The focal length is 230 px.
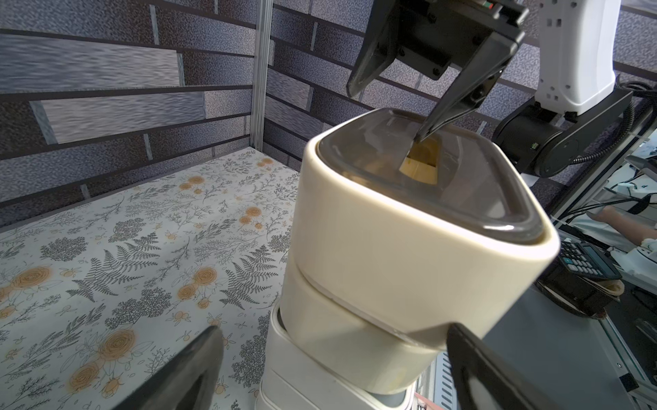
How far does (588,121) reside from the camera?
29.1 centimetres

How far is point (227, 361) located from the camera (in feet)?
1.163

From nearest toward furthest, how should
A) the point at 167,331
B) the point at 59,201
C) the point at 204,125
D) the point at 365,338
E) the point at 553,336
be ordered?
the point at 365,338 < the point at 167,331 < the point at 59,201 < the point at 553,336 < the point at 204,125

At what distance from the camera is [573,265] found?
64.1cm

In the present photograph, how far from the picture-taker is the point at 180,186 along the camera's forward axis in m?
0.635

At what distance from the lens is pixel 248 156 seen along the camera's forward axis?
86.5cm

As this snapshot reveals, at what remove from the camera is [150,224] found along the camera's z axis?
0.512 metres

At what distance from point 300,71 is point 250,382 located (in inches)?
32.15

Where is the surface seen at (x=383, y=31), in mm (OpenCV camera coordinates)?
(41, -130, 185)

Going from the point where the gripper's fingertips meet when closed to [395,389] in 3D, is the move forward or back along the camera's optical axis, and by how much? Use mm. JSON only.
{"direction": "forward", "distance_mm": 53}

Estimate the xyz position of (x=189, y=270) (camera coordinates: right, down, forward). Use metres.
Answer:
(-0.280, 0.123, 0.454)

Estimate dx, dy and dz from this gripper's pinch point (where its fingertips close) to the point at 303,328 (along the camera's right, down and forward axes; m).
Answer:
(-0.019, 0.026, 0.055)

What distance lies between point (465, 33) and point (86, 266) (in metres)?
0.628

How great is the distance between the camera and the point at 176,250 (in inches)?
18.85

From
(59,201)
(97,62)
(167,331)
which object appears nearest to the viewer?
(167,331)

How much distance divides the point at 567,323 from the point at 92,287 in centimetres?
106.5

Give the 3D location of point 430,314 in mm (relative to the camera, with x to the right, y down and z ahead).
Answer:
(42, 44, 99)

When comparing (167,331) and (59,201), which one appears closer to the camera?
(167,331)

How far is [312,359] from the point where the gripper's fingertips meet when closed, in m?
0.090

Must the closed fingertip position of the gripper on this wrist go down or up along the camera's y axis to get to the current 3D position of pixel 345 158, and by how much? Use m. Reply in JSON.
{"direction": "up", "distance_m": 0.070}

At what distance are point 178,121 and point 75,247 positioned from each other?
15.29 inches

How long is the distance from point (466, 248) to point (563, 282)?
0.861m

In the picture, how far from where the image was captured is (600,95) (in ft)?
0.913

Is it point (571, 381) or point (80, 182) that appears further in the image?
point (80, 182)

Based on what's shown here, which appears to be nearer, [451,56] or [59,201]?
[451,56]

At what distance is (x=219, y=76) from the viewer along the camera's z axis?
733 mm

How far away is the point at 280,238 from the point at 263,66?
0.621m
